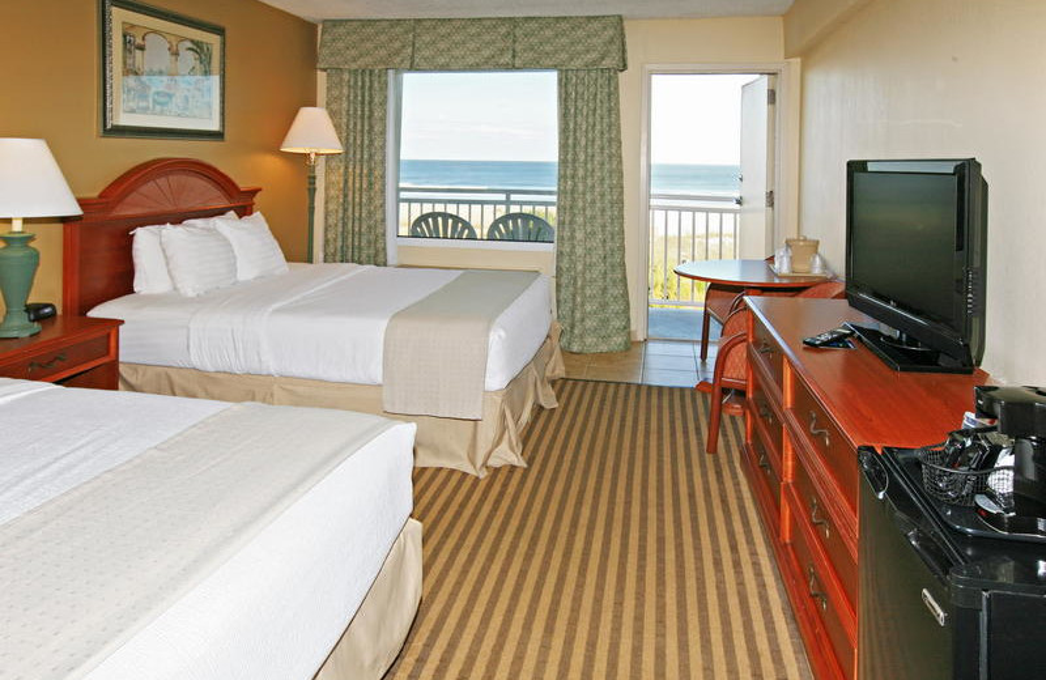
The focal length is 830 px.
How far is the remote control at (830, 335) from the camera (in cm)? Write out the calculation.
Opposite edges: (802, 341), (850, 340)
Physical size parallel to the image plane ≈ 15.5 cm
Size in the image = √((850 - 802)² + (341 - 340)²) = 48 px
Distance = focal length × physical size / size in the image = 830 × 15.5 / 48 = 268.0 cm
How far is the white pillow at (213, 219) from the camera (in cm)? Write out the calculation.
Opposite edges: (182, 225), (237, 213)
Physical size parallel to the image plane ≈ 32.2 cm
Size in the image = √((237 - 182)² + (225 - 213)²) = 56 px
Distance = focal length × physical size / size in the image = 830 × 32.2 / 56 = 477.3 cm
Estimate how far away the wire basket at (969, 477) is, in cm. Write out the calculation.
Opposite edges: (921, 474), (1012, 477)
Physical size parallel to the image plane ≈ 14.3 cm
Size in the image = √((1012 - 921)² + (477 - 474)²) = 91 px
Distance = focal length × physical size / size in the image = 830 × 14.3 / 91 = 130.4 cm
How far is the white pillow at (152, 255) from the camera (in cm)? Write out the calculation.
Opposite edges: (144, 226), (154, 294)
Physical size parallel to the image plane ≈ 35.3 cm
Size in the image = √((154 - 144)² + (294 - 226)²) = 69 px
Distance = focal length × physical size / size in the image = 830 × 35.3 / 69 = 424.6 cm
